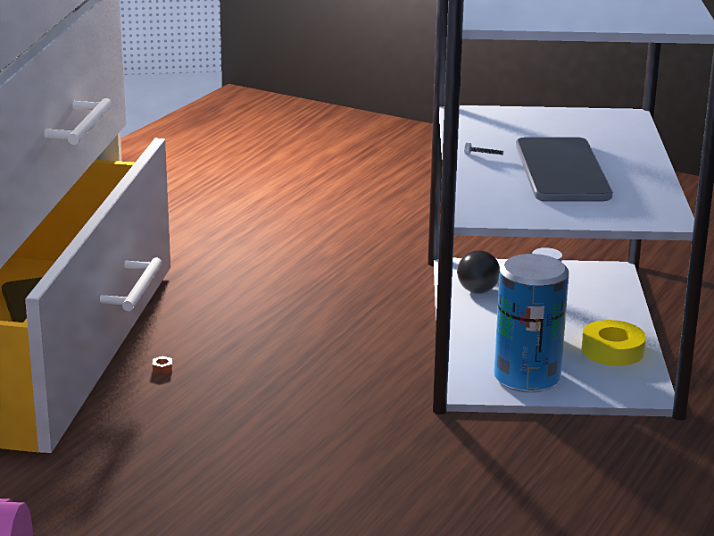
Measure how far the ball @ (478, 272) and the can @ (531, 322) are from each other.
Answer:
0.7 feet
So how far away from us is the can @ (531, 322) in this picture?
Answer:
4.9 feet
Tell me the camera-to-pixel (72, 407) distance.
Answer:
4.8 feet
